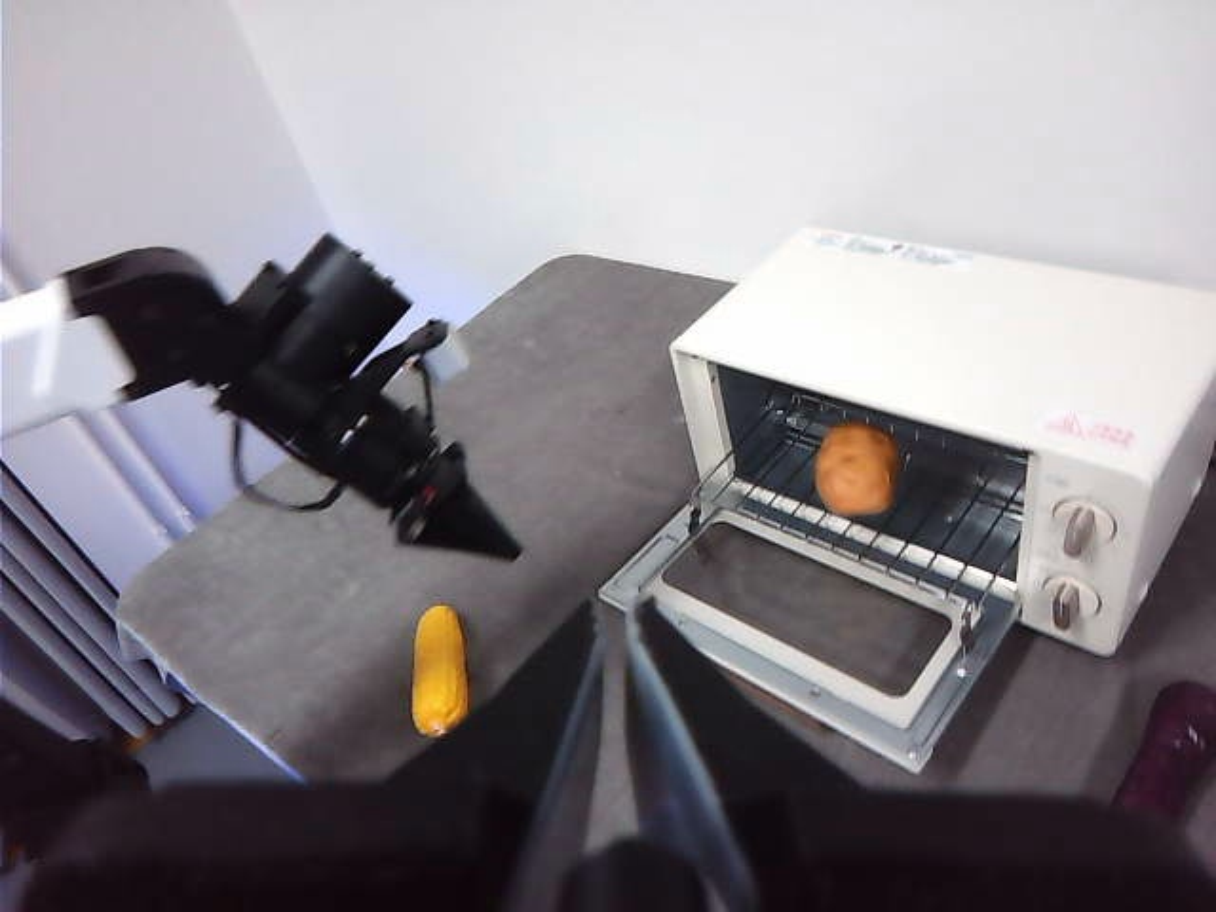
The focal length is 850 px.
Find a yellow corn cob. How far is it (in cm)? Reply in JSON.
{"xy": [441, 683], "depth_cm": 69.4}
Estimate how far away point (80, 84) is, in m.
1.250
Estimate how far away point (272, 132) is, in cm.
145.2
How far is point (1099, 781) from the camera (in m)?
0.575
